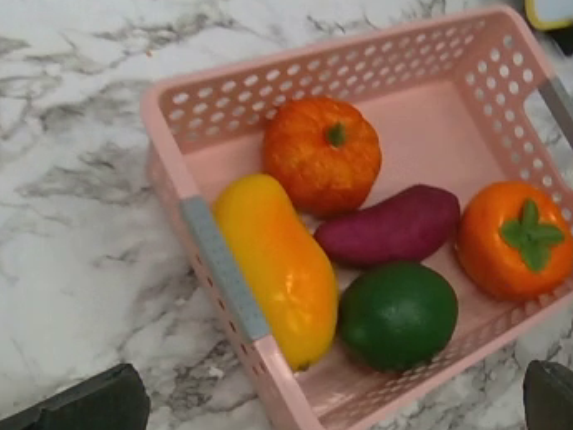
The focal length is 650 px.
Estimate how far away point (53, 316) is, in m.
0.36
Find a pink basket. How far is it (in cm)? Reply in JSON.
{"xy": [442, 87], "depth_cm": 53.1}
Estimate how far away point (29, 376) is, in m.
0.34
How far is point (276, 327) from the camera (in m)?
0.36
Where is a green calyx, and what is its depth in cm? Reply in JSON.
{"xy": [533, 238], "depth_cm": 44.4}
